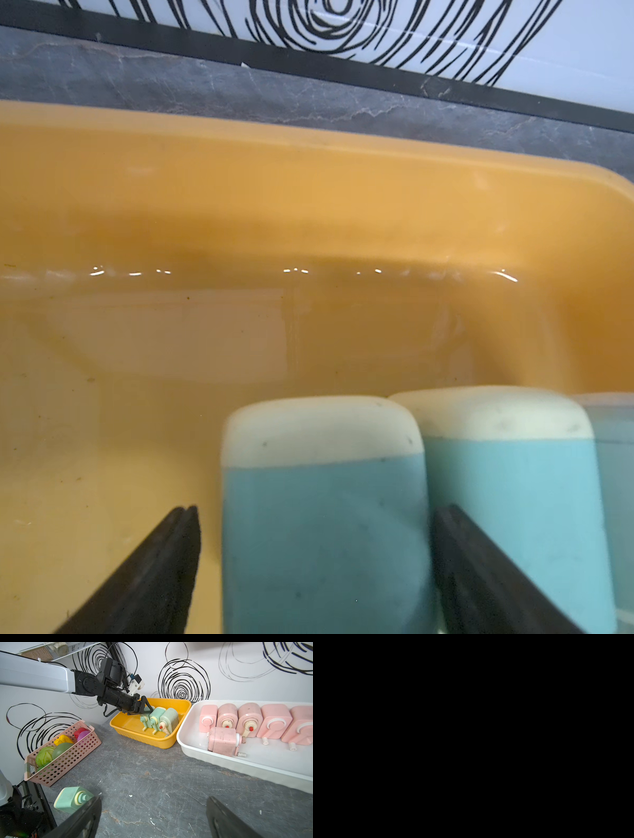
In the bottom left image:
- Which has the lower depth value, the point at (154, 650) or the loose green sharpener at (73, 798)?
Options: the point at (154, 650) | the loose green sharpener at (73, 798)
- the loose green sharpener at (73, 798)
- How far is the point at (39, 727) from where the picture was taken?
Options: 78.7 cm | 53.6 cm
- 53.6 cm
- Between the point at (139, 810) and the point at (185, 678), what's closest to the camera?
Options: the point at (139, 810) | the point at (185, 678)
- the point at (139, 810)
